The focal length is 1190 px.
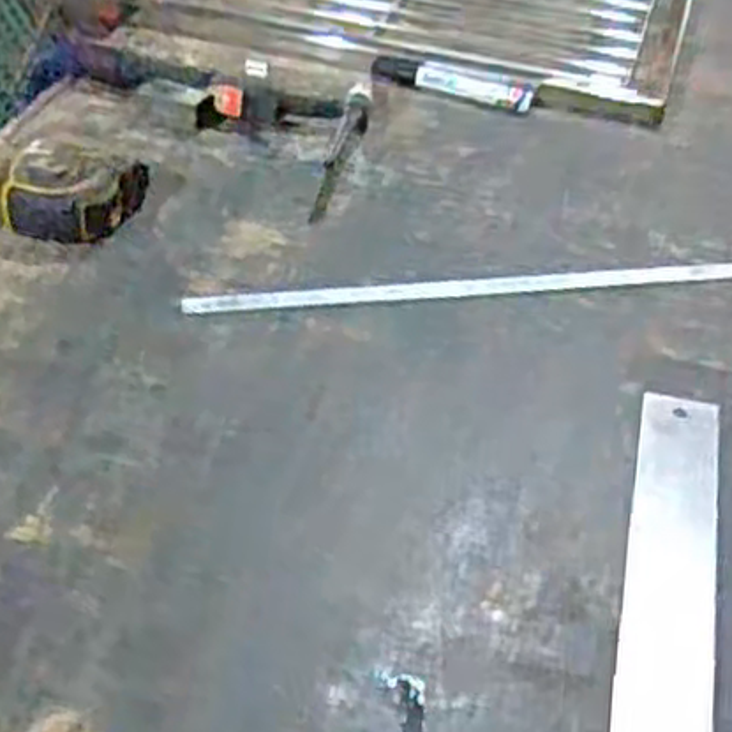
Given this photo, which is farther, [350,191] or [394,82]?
[394,82]

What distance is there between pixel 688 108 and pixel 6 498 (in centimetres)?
64.1

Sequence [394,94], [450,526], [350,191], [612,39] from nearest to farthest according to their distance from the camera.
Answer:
1. [450,526]
2. [350,191]
3. [394,94]
4. [612,39]

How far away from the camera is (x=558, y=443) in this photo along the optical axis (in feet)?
2.124

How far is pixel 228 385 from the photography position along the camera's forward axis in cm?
66.5

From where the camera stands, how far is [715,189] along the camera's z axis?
87.1 centimetres

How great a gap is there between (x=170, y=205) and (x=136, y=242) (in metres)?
0.050

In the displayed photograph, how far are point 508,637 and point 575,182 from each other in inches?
16.68

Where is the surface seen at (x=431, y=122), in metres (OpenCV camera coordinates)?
(0.050, -0.185, 0.915)

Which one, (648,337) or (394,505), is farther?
(648,337)

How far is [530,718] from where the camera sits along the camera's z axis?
0.510 metres

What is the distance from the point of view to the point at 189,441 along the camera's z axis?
626 mm

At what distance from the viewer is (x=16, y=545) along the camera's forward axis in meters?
0.561

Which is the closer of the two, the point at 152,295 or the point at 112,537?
the point at 112,537

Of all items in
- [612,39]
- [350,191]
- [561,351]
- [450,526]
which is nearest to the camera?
[450,526]

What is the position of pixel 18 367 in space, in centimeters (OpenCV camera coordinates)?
(-19.3, 0.1, 66.4)

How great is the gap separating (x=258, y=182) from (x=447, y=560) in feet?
1.215

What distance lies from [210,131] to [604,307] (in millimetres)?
324

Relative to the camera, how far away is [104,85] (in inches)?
36.41

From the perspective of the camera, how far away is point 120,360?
0.674 metres

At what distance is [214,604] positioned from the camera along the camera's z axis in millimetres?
544

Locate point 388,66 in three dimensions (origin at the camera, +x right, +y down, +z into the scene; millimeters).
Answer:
(19, -244, 979)

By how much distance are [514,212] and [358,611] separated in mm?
370
